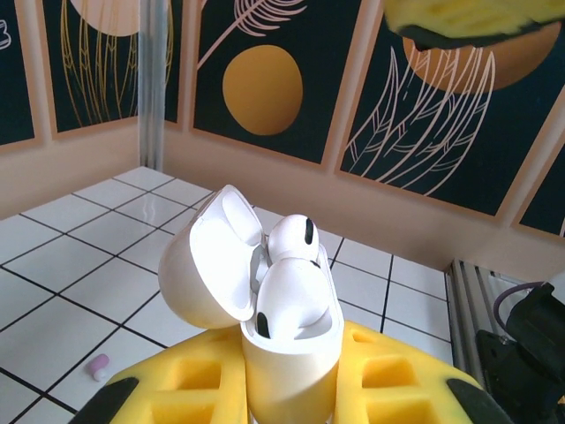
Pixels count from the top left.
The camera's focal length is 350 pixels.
1. How far does the open charging case at column 291, row 366 lie from the point of view of this shot (centimetres)? Return JSON.
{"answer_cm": 6.4}
2. How far is the spot at column 88, row 183 beyond the spot at column 95, row 369 as seen from the camera (centimetres)? Return JSON.
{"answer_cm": 36.1}
3. What's the 3D distance the open charging case at column 291, row 366 to the spot at column 376, row 300 (centimetres)? Return JSON.
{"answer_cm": 52.0}
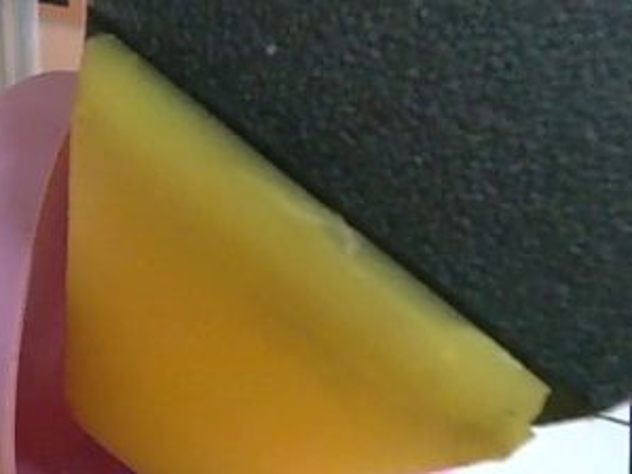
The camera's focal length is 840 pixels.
4. How far does the spot at column 47, row 28 lie from the point of view of this shot (centimetres)? Return JSON.
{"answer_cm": 80.9}
5. What's the 3D distance the spot at column 47, row 28 to the spot at column 94, row 386 (centimetres)? Return JSON.
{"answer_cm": 81.6}
